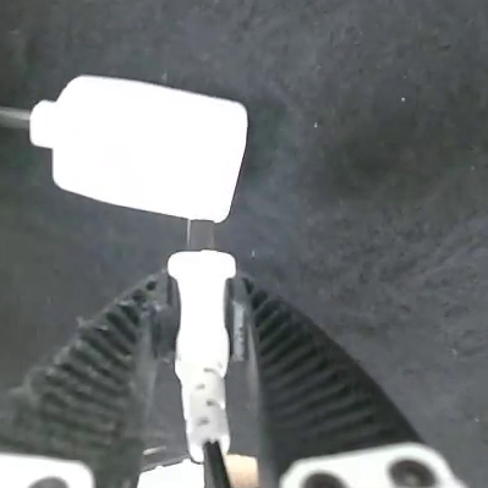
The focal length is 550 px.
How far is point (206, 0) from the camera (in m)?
0.137
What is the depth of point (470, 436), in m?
0.236
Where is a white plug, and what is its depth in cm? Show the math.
Location: (143, 146)
Edges: (30, 123), (240, 165)
Size in pixels = √((240 - 30)² + (165 - 123)²) = 214 px
Actual size ≈ 5.7 cm
Distance from the camera = focal length × actual size / size in pixels = 550 × 5.7 / 214 = 14.6 cm
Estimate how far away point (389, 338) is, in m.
0.205
